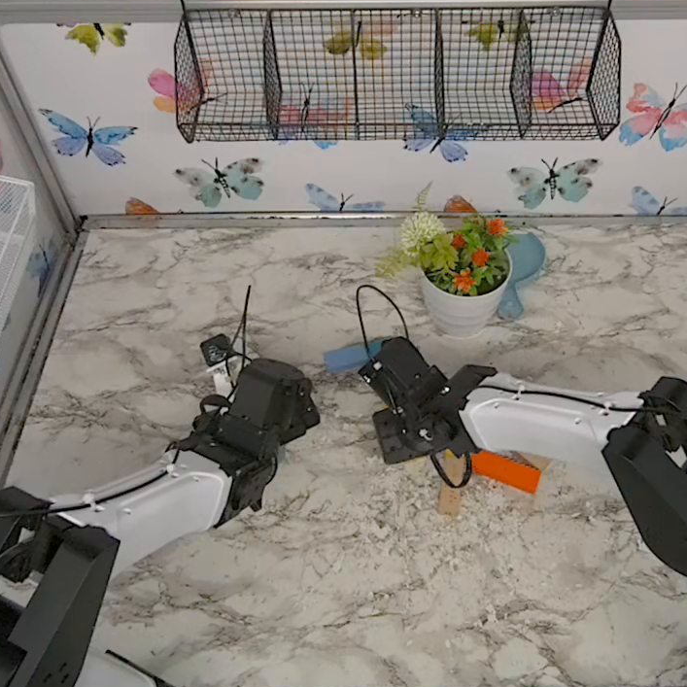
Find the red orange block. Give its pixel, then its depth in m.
(527, 478), 0.938 m
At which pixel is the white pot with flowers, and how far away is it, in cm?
(466, 264), 99.3 cm
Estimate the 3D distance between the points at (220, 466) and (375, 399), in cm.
39.6
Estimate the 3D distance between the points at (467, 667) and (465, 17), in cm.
78.4
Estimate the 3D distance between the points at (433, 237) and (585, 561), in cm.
44.3
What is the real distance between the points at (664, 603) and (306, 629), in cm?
41.4
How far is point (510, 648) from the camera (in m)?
0.821
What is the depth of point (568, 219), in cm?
127.3
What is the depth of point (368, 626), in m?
0.833
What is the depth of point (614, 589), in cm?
86.2
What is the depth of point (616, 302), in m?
1.139
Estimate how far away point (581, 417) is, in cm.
59.3
